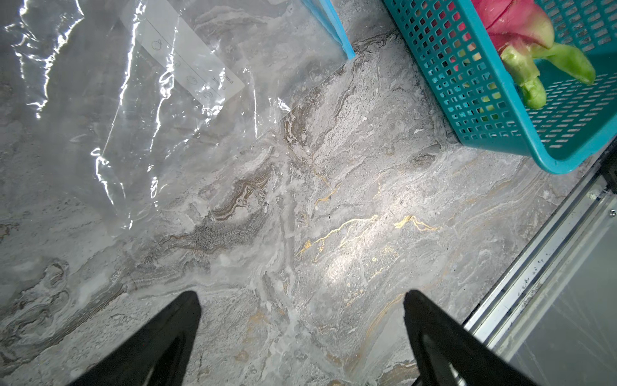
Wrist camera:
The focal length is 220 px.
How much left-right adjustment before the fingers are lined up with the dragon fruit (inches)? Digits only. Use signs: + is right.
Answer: 9.0
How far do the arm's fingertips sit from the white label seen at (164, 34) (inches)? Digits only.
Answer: 11.7
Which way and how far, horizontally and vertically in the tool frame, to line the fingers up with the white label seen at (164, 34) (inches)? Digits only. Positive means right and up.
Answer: (-6.2, 4.6)
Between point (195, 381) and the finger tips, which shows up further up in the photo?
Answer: the finger tips
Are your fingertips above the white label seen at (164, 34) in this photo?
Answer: no
